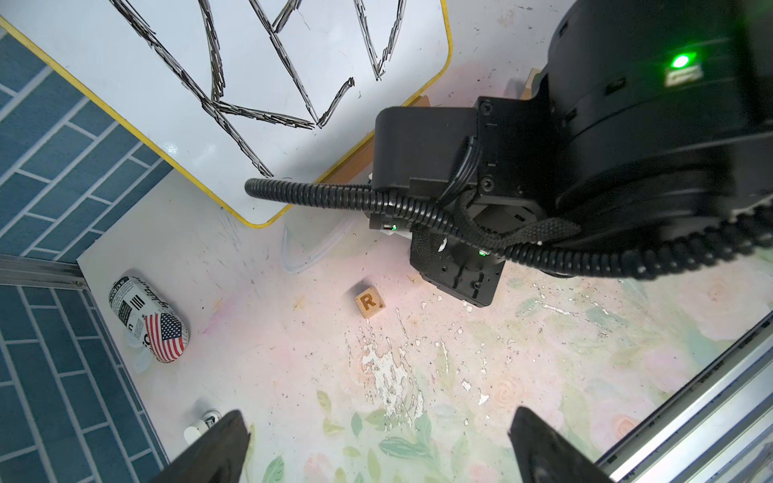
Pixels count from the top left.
Prompt: aim check on the wooden block at (368, 300), tolerance 5 cm
Reply YES or NO.
Response: NO.

Prompt: Measured only along the gripper's pointing direction, how far away from the fingertips is the wooden block at (368, 300) in centimetres?
Response: Approx. 23.2 cm.

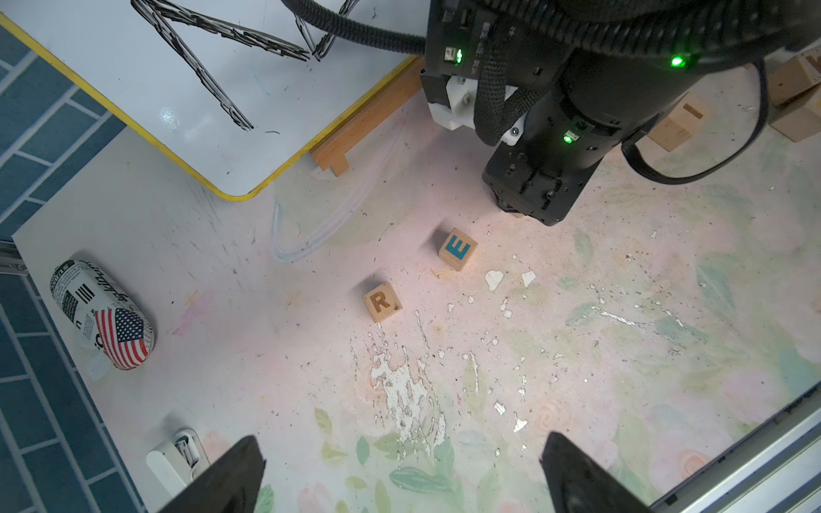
Prompt: aim check on the wooden block at (380, 300), tolerance 3 cm
Reply YES or NO.
Response: NO.

Prompt: Measured only along the gripper's pointing direction, how far away from the fingertips is the wooden block at (380, 300) in centimetres?
Response: Approx. 18.9 cm.

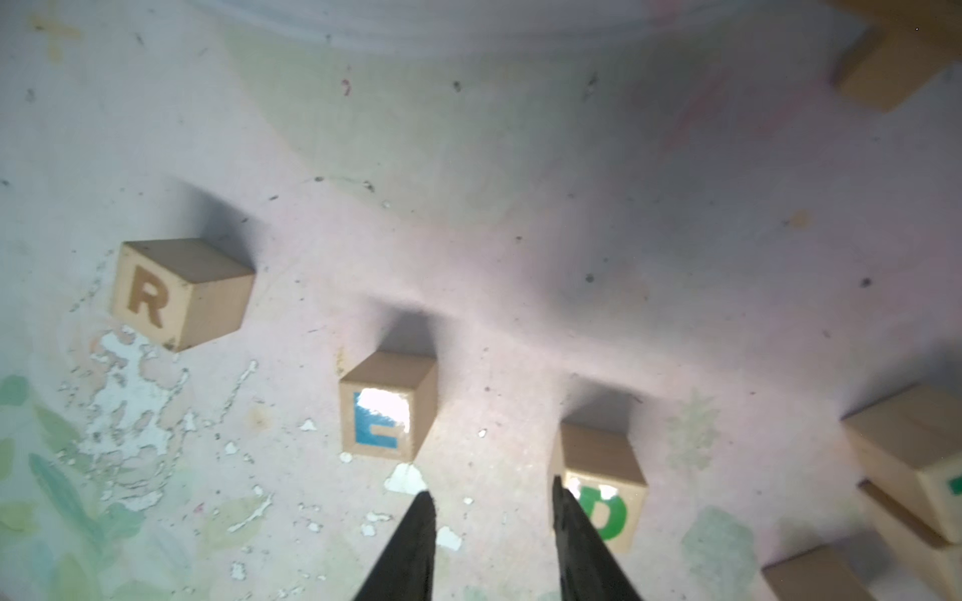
Prompt: Measured only along the gripper's pointing direction, how far away from the fingertips is the wooden block at (182, 286) in centimetres?
Response: Approx. 5.0 cm.

